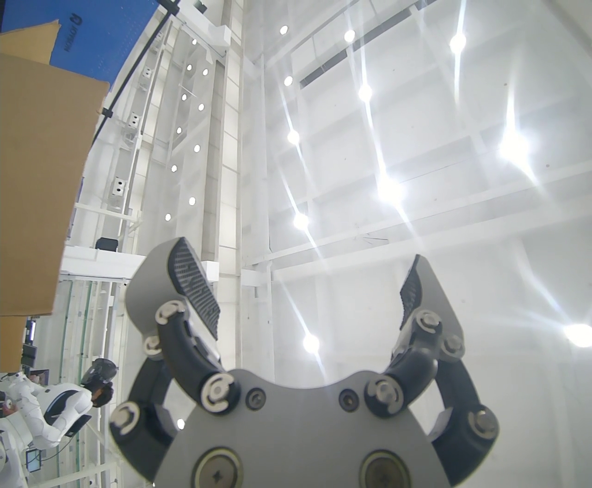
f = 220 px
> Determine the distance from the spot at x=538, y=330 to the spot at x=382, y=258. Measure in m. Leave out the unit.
3.61
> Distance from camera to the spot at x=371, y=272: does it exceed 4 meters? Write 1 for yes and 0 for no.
1
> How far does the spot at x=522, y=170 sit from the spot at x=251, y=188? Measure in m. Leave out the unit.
7.94
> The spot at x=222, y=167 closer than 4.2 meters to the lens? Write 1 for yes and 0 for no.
0
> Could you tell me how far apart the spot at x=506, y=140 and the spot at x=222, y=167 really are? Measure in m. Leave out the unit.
8.41
